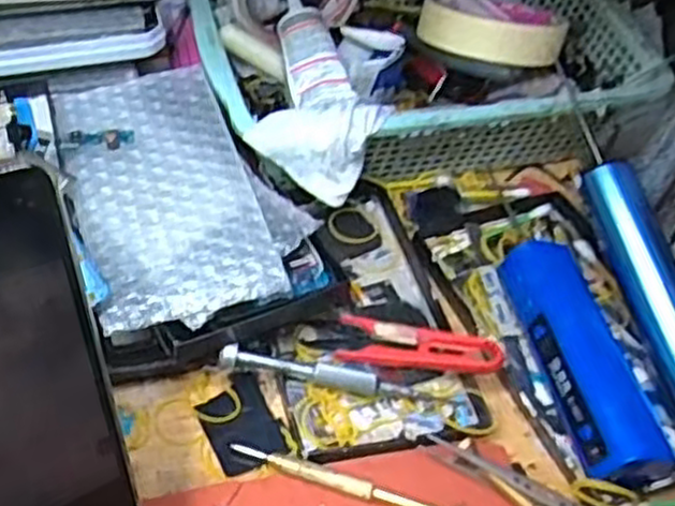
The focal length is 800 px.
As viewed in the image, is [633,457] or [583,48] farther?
[583,48]

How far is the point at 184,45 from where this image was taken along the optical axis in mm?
521

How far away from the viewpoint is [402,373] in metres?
0.436

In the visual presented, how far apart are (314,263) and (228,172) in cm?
6.7

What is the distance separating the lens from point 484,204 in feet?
1.698

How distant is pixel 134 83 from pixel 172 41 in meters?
0.079

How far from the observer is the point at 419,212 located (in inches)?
20.18

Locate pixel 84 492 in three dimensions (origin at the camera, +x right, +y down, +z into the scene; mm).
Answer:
(-92, 88, 282)

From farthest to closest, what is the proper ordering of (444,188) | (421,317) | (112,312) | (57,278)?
(444,188) → (421,317) → (112,312) → (57,278)

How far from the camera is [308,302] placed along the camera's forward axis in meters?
0.421

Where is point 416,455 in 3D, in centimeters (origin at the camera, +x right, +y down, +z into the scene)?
(3.6, 9.7, 40.0)

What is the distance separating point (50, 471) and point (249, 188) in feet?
0.636

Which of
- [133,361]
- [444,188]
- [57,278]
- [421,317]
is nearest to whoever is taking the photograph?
[57,278]

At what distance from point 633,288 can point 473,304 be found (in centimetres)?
7.8

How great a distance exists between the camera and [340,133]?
0.441 metres

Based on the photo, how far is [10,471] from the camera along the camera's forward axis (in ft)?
0.865

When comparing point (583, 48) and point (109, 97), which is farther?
point (583, 48)

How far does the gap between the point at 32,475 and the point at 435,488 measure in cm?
19.5

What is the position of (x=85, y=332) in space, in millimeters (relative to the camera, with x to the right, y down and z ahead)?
(-91, 29, 280)

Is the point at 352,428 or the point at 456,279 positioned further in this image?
the point at 456,279

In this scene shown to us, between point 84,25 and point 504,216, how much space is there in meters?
0.277

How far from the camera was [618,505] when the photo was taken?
403mm

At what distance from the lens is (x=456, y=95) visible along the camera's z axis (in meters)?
0.526
